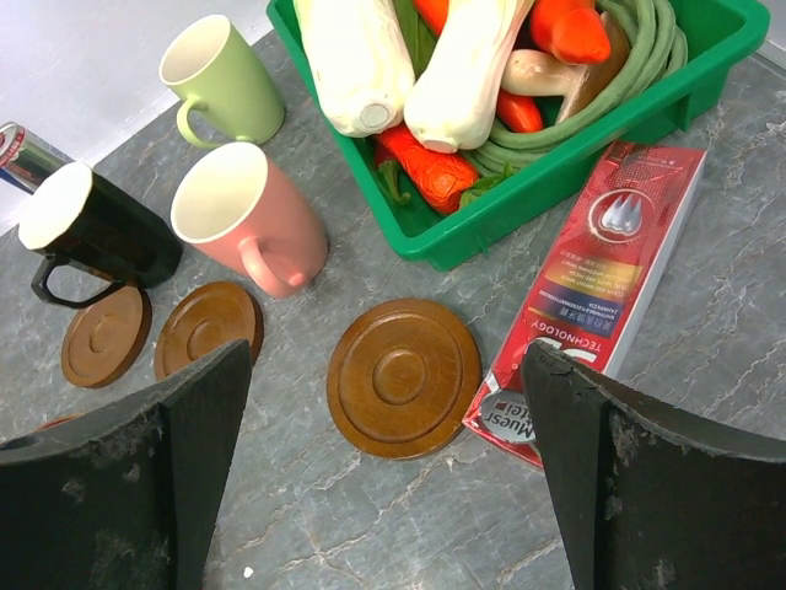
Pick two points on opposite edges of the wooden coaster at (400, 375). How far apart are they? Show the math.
Physical size ≈ 10.8 cm
Opposite edges: (371, 453), (433, 302)
Size in the image = √((433 - 371)² + (453 - 302)²) = 163 px
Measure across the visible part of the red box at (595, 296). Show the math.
Physical size ≈ 5.9 cm
Opposite edges: (541, 268), (642, 320)
Size in the image = √((642 - 541)² + (320 - 268)²) = 114 px
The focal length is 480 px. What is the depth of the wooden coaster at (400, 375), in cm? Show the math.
Depth = focal length · physical size / size in the image = 480 · 10.8 / 163 = 31.8 cm
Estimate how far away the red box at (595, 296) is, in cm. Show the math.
Depth = focal length · physical size / size in the image = 480 · 5.9 / 114 = 24.8 cm
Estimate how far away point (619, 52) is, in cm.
28.8
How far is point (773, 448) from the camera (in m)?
0.069
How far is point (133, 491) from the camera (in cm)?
8.2
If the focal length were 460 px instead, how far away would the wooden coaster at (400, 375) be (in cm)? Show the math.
Depth = focal length · physical size / size in the image = 460 · 10.8 / 163 = 30.5 cm
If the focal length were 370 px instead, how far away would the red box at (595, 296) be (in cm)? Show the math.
Depth = focal length · physical size / size in the image = 370 · 5.9 / 114 = 19.1 cm
